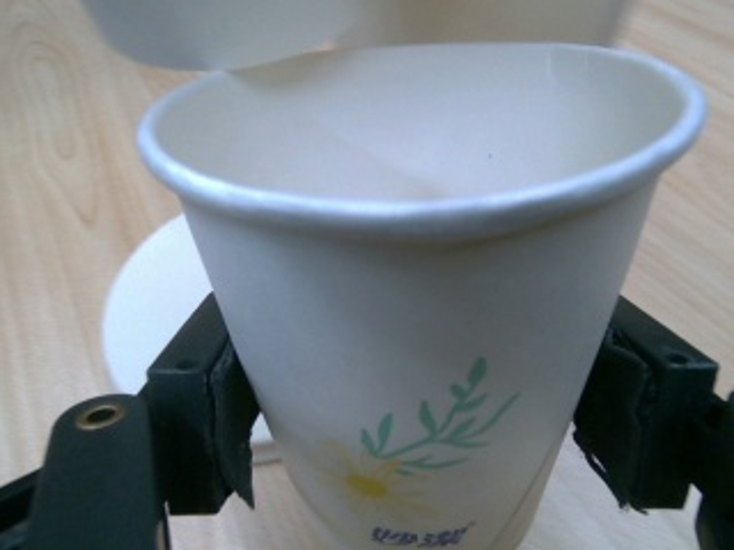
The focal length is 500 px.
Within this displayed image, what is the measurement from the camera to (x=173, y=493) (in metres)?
0.072

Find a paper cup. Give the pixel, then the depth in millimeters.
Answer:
(420, 319), 49 millimeters

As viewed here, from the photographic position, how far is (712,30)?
0.277 meters

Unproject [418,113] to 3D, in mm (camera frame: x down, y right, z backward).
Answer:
(-30, 9, -91)

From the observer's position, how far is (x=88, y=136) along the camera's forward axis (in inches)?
9.24

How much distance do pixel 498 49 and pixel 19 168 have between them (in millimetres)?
226

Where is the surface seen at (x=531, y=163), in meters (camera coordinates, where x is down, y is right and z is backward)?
(-0.019, 0.028, -0.085)

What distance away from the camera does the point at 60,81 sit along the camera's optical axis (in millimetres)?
265

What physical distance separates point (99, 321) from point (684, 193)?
0.226 meters

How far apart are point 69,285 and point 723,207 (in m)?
0.250

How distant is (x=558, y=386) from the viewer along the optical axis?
0.063 meters

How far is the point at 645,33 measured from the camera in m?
0.276

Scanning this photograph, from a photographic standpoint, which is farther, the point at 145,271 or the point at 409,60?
the point at 145,271

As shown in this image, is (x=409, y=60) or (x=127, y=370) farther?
(x=127, y=370)

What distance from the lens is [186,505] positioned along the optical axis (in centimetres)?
7.2

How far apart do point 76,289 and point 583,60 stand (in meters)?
0.177

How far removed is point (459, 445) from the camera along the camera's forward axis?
2.43 inches
